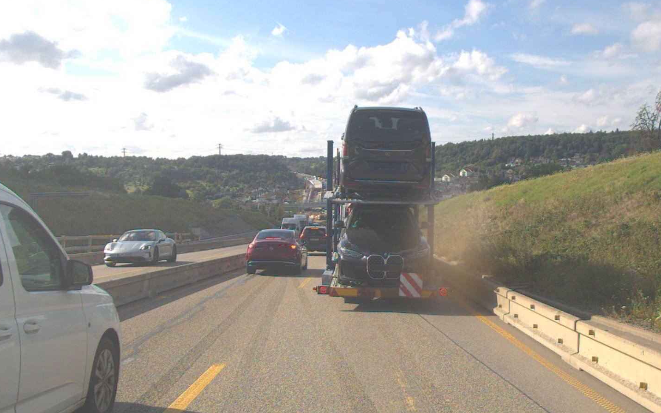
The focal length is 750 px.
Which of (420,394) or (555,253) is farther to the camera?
(555,253)

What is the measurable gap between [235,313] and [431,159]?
471 cm

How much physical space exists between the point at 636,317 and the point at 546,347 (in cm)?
318

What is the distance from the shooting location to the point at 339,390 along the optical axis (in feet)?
23.3

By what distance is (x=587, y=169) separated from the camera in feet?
184

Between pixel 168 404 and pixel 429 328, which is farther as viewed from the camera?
pixel 429 328

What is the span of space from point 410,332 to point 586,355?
3374mm

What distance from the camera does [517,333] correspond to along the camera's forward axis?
10.9 m

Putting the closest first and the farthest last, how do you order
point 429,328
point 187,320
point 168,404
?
point 168,404, point 429,328, point 187,320

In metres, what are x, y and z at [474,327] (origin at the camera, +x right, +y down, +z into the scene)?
(2.28, 1.83, 11.68)

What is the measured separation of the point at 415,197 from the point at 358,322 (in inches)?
141

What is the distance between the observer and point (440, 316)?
13.4 m

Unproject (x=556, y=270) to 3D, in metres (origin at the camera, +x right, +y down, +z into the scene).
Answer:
(5.59, 1.51, 18.17)

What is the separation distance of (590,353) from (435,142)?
6.94 m

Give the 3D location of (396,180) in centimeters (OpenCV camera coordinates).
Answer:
(128, -49, 1449)

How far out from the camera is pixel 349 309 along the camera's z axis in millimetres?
14092

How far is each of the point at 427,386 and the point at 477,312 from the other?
22.1ft

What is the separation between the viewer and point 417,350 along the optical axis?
9474mm

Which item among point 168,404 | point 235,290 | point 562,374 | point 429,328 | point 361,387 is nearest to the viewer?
point 168,404

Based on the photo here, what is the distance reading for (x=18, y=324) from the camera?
4343 millimetres

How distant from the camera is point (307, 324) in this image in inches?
474

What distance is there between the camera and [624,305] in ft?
42.6

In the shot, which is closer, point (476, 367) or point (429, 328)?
point (476, 367)
